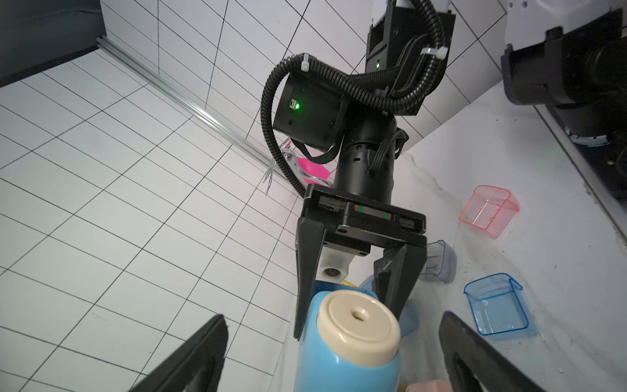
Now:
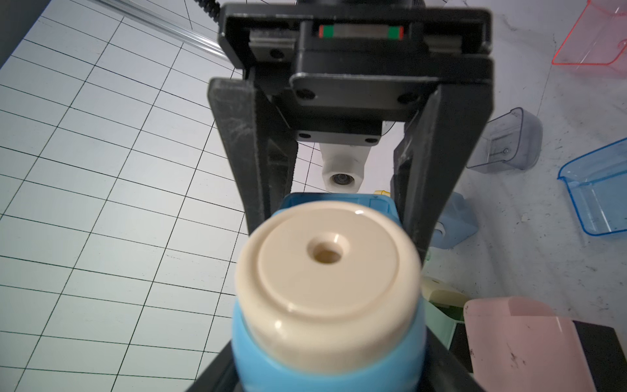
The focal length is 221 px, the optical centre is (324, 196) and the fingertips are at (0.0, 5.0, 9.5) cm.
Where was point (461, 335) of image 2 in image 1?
out of view
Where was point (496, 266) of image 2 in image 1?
[429, 358]
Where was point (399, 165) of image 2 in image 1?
[379, 273]
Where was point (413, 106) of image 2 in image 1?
[391, 245]
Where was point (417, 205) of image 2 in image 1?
[393, 300]
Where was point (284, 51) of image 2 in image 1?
[334, 208]
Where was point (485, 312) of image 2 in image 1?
[421, 391]
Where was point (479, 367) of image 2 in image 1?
out of view
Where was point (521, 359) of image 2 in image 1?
out of view
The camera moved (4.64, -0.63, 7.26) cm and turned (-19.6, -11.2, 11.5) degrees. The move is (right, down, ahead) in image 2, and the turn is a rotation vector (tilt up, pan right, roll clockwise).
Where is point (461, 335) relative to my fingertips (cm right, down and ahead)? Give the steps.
In image 1: out of view, so can't triangulate
Depth ≈ 20.3 cm
Right of the camera ≈ 12.6 cm
Down from the camera ≈ 12.0 cm
From the fingertips = (right, down, depth) - fingertips = (12.6, 12.0, 20.3) - (0.0, 5.0, 9.5) = (12.6, 7.0, 10.8) cm
Between the fingers? no
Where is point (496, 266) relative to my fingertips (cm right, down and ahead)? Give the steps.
In image 1: (429, 358)
Lens distortion: small, but non-square pixels can throw off triangulation
Depth ≈ 22.3 cm
Right of the camera ≈ 17.4 cm
Down from the camera ≈ 6.6 cm
From the fingertips = (right, down, depth) - fingertips = (17.4, 6.6, 22.3) - (0.0, 5.0, 9.5) = (17.4, 1.6, 12.8) cm
Between the fingers? no
